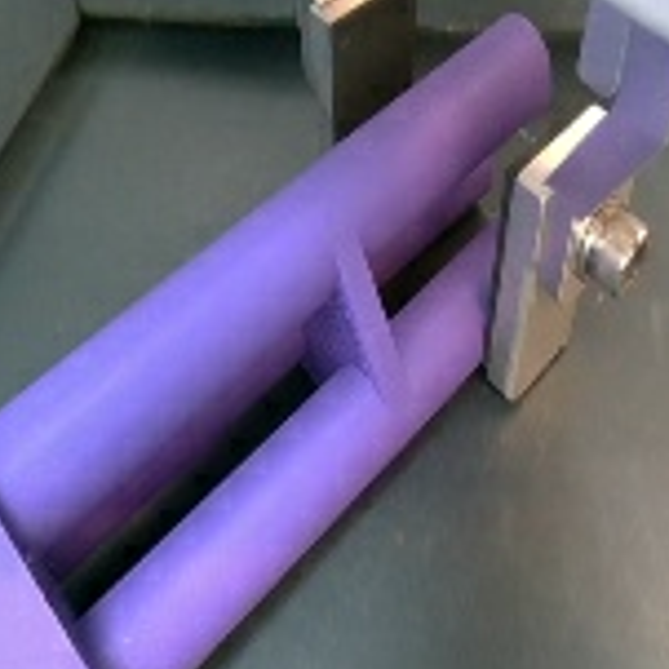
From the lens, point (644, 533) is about 11.9 cm away.
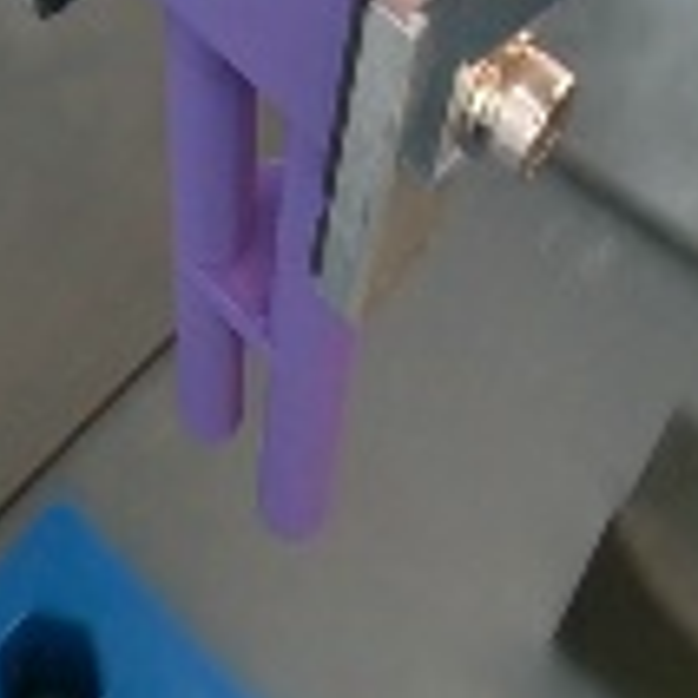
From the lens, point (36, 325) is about 46.9 cm away.
